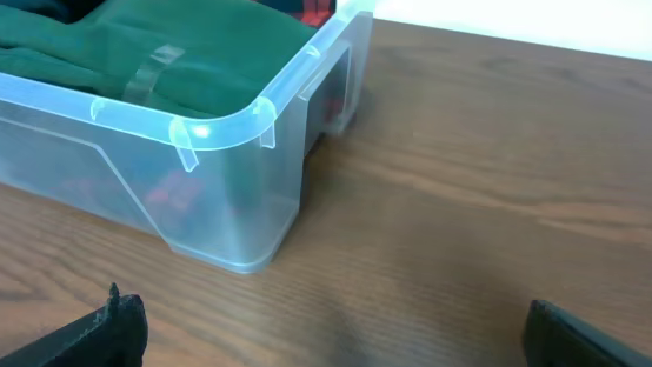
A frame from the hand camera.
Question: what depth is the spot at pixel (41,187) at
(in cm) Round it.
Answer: 30 centimeters

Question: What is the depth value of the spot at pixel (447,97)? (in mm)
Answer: 428 millimeters

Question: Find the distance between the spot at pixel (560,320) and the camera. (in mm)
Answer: 83 millimeters

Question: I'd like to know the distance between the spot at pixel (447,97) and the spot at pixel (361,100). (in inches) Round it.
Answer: 4 inches

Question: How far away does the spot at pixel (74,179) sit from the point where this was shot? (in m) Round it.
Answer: 0.26 meters

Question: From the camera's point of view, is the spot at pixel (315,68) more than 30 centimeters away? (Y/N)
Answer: N

